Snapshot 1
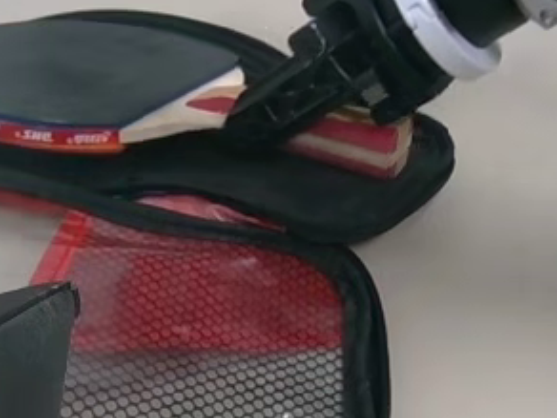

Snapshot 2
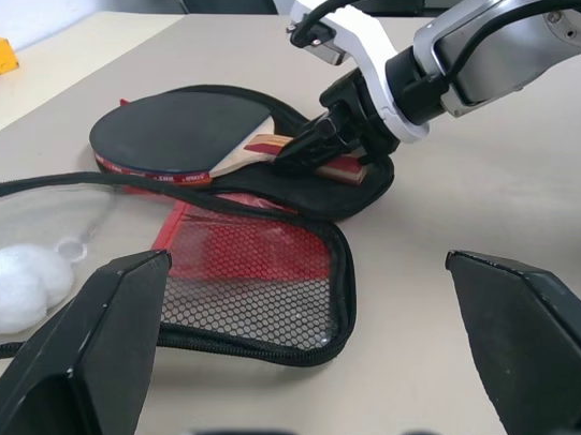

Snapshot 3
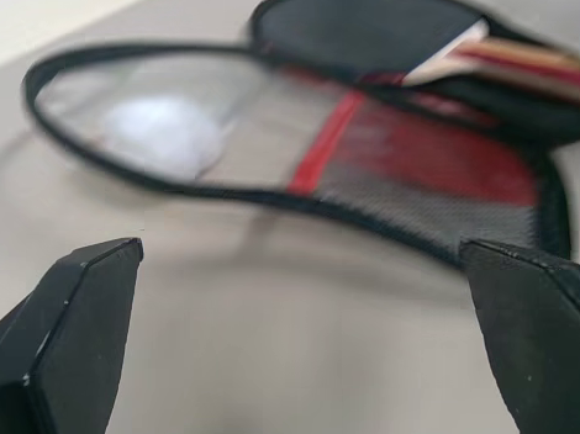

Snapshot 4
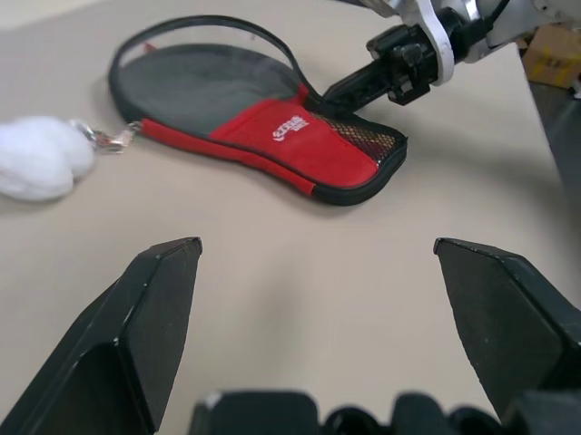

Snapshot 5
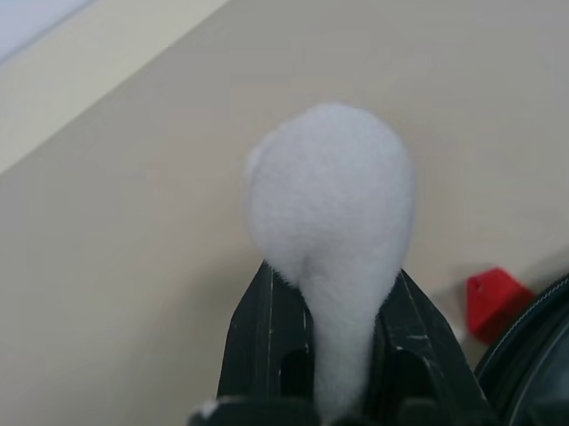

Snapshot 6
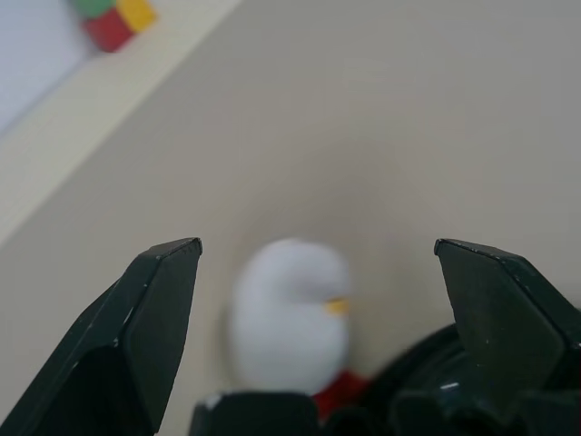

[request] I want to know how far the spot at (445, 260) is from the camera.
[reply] 10 cm.
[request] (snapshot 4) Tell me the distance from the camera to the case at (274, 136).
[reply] 29 cm.
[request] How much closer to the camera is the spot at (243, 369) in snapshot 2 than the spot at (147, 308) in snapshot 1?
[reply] 6 cm.
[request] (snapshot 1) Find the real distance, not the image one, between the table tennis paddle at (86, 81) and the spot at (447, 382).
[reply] 22 cm.
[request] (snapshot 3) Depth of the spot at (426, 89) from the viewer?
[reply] 31 cm.
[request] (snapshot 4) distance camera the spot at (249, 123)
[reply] 29 cm.
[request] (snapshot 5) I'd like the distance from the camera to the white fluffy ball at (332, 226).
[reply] 6 cm.
